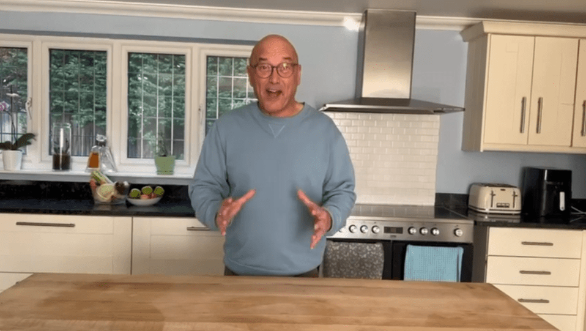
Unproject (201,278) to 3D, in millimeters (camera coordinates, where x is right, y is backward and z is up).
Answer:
(-282, -1517, -347)

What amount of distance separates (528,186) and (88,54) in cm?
339

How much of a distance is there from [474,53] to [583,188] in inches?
54.7

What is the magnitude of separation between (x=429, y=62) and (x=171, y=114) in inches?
77.9

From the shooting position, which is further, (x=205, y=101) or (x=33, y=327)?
(x=205, y=101)

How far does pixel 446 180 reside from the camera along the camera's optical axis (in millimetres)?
3746

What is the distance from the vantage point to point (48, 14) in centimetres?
348

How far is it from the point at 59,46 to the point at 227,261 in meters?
2.64

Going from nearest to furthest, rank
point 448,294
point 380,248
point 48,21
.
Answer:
point 448,294
point 380,248
point 48,21

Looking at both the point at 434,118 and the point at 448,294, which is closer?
the point at 448,294

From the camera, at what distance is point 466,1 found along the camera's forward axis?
3.10 meters

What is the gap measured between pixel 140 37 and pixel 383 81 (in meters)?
1.78

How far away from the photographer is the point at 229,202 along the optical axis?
144cm

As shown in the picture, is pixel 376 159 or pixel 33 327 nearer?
pixel 33 327

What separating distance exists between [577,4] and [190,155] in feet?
9.14

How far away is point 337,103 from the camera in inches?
125

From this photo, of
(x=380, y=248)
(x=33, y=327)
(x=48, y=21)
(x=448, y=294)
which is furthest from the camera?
(x=48, y=21)

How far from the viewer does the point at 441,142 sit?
3723 mm

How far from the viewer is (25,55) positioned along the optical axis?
3.62m

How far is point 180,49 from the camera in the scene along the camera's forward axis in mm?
3645

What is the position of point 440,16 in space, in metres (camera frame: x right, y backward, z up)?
(1.06, -3.53, 1.07)

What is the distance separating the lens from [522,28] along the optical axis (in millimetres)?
3295

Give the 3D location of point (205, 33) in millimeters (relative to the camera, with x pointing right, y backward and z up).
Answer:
(-636, -3564, 953)
